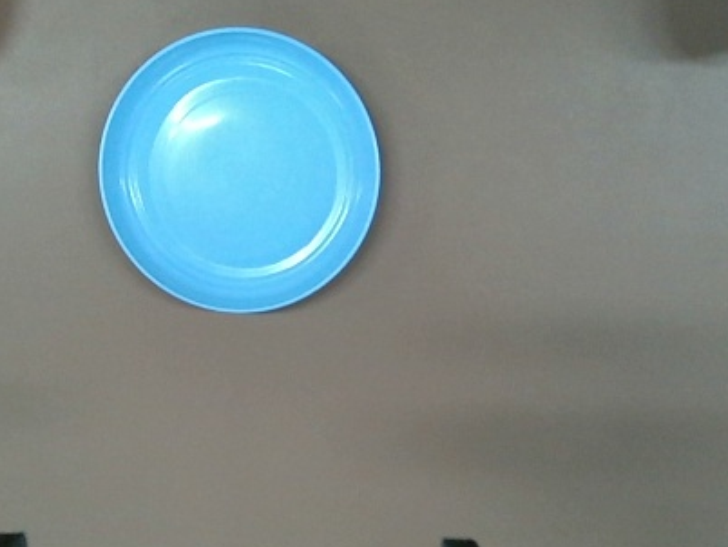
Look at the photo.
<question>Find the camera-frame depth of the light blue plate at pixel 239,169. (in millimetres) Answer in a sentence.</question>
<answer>The light blue plate at pixel 239,169 is at a depth of 509 millimetres.</answer>
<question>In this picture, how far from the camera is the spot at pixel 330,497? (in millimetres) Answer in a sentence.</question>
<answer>From where the picture was taken, the spot at pixel 330,497 is about 557 millimetres away.</answer>
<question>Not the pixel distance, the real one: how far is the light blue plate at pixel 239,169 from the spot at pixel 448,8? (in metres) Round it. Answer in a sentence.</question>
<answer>A string stretched from the light blue plate at pixel 239,169 to the spot at pixel 448,8 would measure 0.19 metres.</answer>
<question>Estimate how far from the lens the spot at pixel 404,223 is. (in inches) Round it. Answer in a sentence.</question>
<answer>The distance between the lens and the spot at pixel 404,223 is 21 inches.</answer>
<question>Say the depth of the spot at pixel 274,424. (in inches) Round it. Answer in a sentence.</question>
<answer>From the viewpoint of this photo, the spot at pixel 274,424 is 21 inches away.</answer>
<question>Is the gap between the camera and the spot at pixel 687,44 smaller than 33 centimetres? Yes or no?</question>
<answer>No.</answer>
